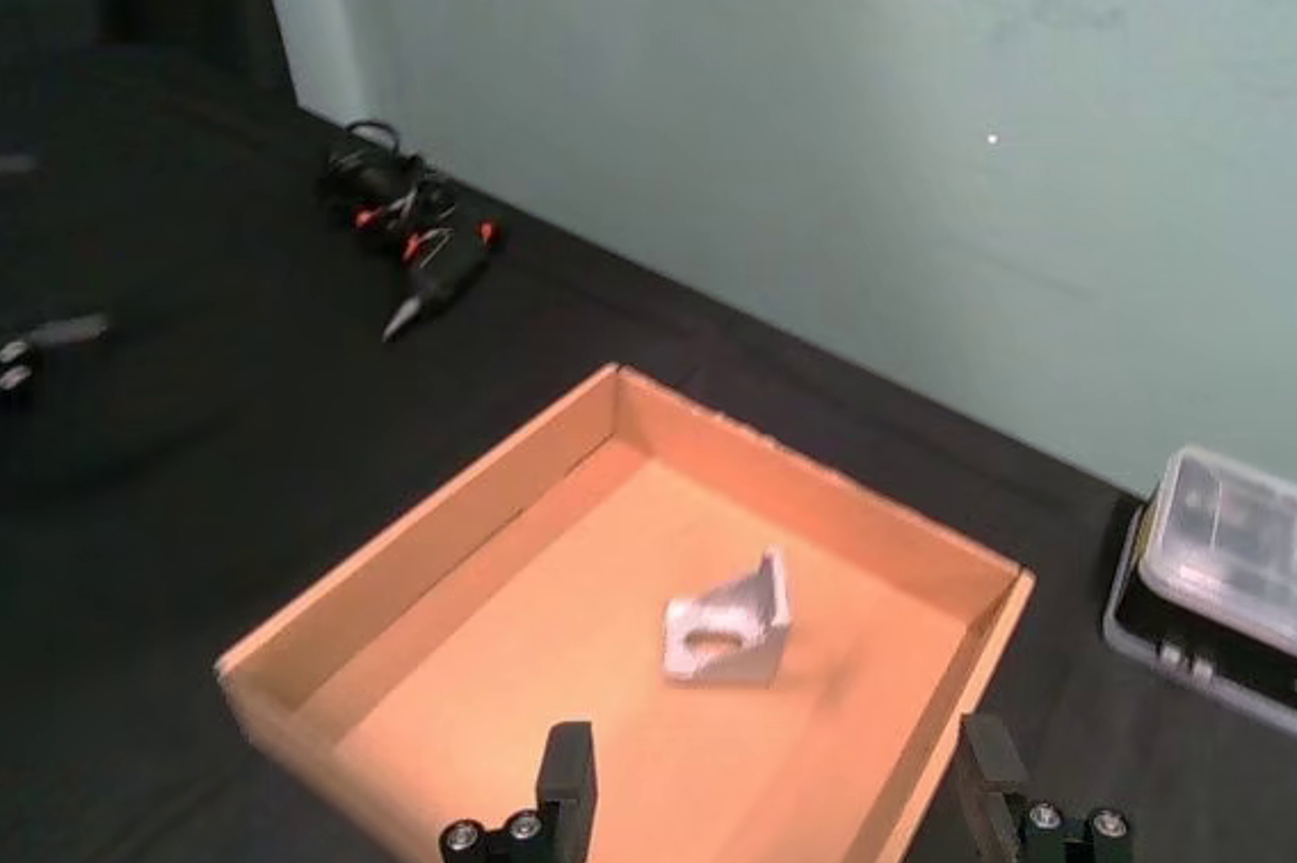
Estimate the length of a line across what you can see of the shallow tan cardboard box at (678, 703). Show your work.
Physical size ≈ 20.1 cm
Edges: (368, 546), (913, 823)
Size in the image = √((913 - 368)² + (823 - 546)²) = 611 px
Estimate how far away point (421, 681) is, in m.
0.320
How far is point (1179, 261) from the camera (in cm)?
63.2
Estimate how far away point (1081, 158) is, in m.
0.634
